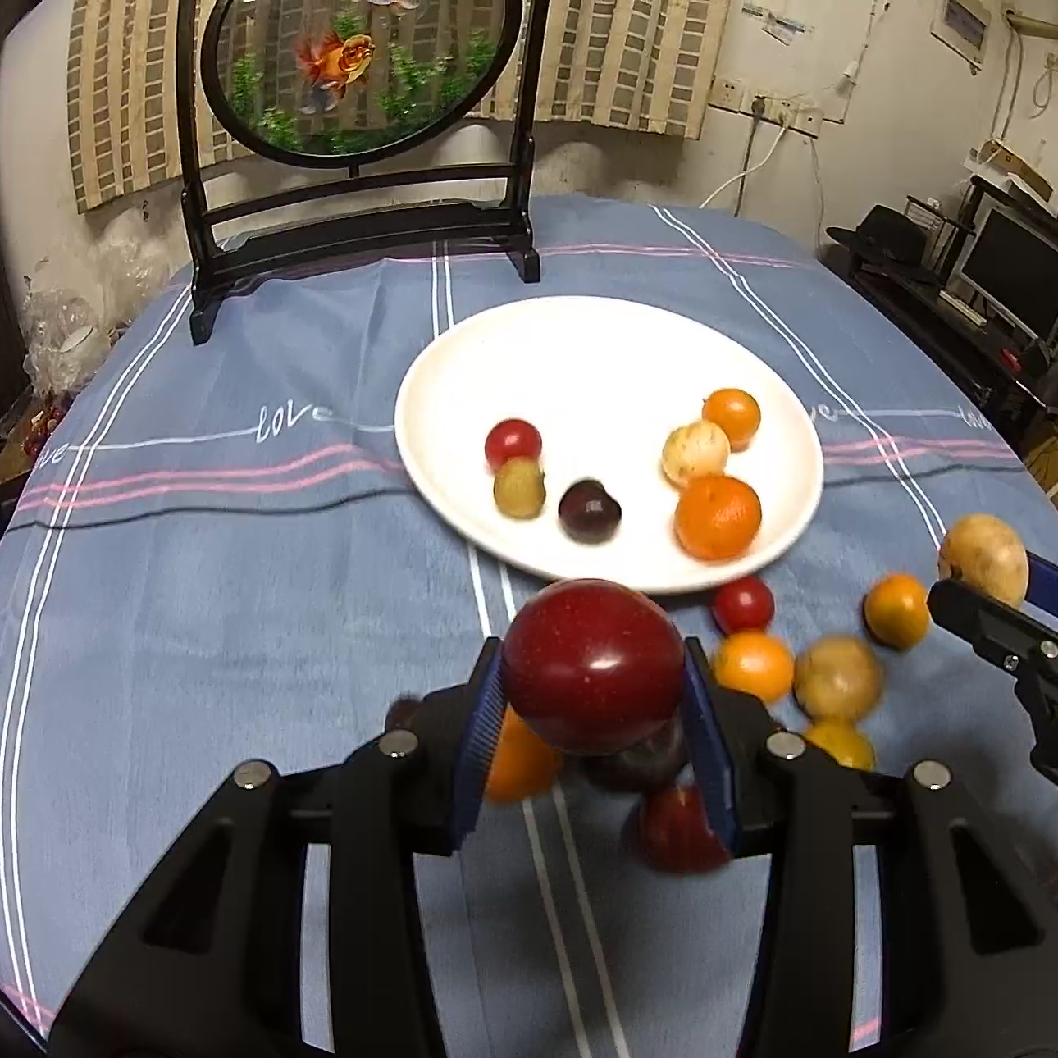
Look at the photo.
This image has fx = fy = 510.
The dark red fruit at (591, 653) has a width of 0.038 metres.
The distance between the lens and the white plate is 0.345 metres.
Between the dark red fruit at (591, 653) and the white plate at (605, 379), the distance is 0.280 metres.
